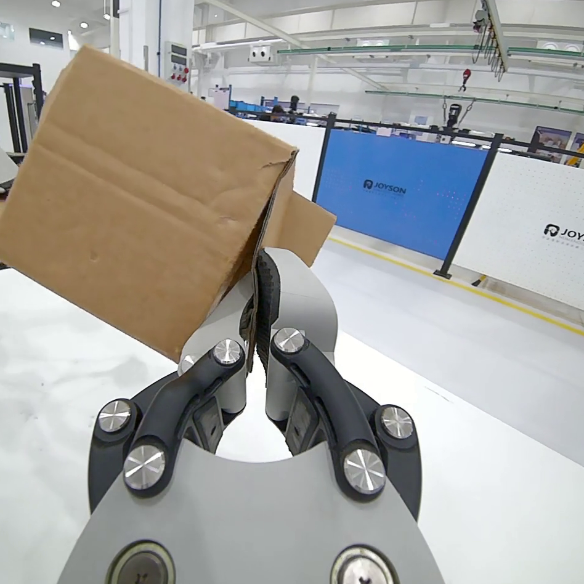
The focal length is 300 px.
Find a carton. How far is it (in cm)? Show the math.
Pixel: (145, 199)
Opposite edges: (82, 308), (201, 101)
Size in pixels = sqrt((201 - 82)**2 + (308 - 101)**2) = 239 px
Real size ~ 10.0 cm
Depth = focal length * real size / size in pixels = 300 * 10.0 / 239 = 12.6 cm
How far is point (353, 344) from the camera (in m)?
0.451
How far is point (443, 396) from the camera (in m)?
0.377
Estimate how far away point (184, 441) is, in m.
0.067
